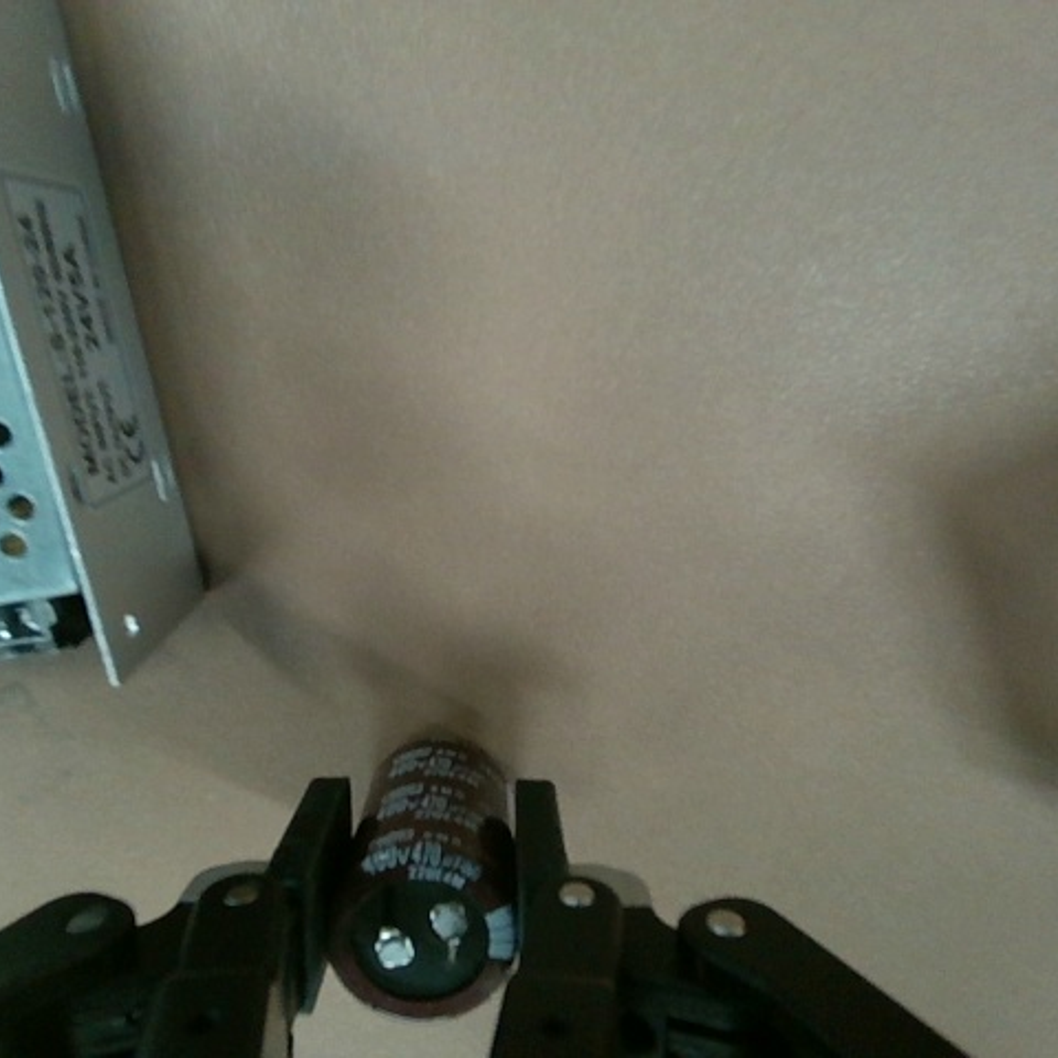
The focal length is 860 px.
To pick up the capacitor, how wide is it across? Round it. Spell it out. One inch
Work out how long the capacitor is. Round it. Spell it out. Two inches
